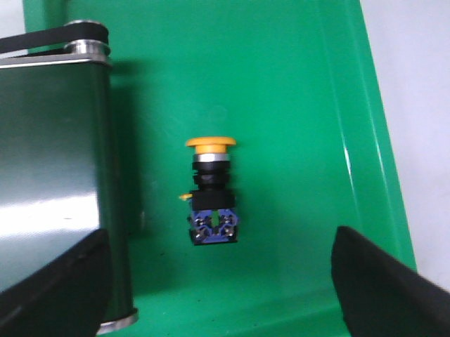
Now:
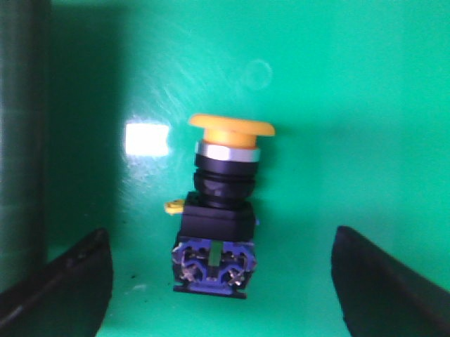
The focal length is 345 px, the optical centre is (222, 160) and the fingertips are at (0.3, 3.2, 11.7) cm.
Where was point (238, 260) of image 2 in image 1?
[229, 220]
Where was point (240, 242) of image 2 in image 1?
[228, 208]
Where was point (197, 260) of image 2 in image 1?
[205, 224]
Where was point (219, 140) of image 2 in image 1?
[206, 150]
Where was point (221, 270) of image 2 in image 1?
[220, 227]
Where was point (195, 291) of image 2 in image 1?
[207, 243]
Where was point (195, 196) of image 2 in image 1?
[196, 189]
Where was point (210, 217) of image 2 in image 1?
[208, 196]
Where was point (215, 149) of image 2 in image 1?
[204, 156]
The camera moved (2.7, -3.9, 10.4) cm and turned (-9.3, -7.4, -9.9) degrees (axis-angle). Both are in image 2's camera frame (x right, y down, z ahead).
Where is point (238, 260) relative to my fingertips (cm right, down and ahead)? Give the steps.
In image 1: (229, 220)
Lens distortion: small
With the camera's turn undone = (229, 220) rotated by (9.3, 7.4, 9.9) degrees = (268, 168)
Parallax in y = 168 - 260 = -92 px
Pixels from centre = 168 - 160 = 8 px
Depth = (focal length · move down - pixels from centre · move ahead) / parallax = (345 · (-3.9) - 8 · 10.4) / (-92) = (-1345.5 - 83.2) / (-92) = -1428.7 / (-92) = 15.5 cm
Right of the camera = (x - centre x) · depth / focal length = (238 - 222) · 15.5 / 345 = 0.7 cm
Down from the camera = (y - centre y) · depth / focal length = (260 - 160) · 15.5 / 345 = 4.5 cm
From the fingertips = (right, down, depth) - fingertips = (0.7, 4.5, 15.5) - (0.3, 3.2, 11.7) = (0.4, 1.3, 3.8) cm
Between the fingers? no
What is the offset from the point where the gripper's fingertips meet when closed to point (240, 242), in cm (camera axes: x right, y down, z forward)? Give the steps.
In image 1: (228, 208)
Lens distortion: small
With the camera's turn undone = (228, 208) rotated by (9.3, 7.4, 9.9) degrees = (269, 156)
Parallax in y = 156 - 242 = -86 px
Pixels from centre = 156 - 160 = -4 px
Depth = (focal length · move down - pixels from centre · move ahead) / parallax = (345 · (-3.9) - (-4) · 10.4) / (-86) = (-1345.5 - (-41.6)) / (-86) = -1303.9 / (-86) = 15.2 cm
Right of the camera = (x - centre x) · depth / focal length = (240 - 222) · 15.2 / 345 = 0.8 cm
Down from the camera = (y - centre y) · depth / focal length = (242 - 160) · 15.2 / 345 = 3.6 cm
From the fingertips = (right, down, depth) - fingertips = (0.8, 3.6, 15.2) - (0.3, 3.2, 11.7) = (0.5, 0.4, 3.5) cm
Between the fingers? no
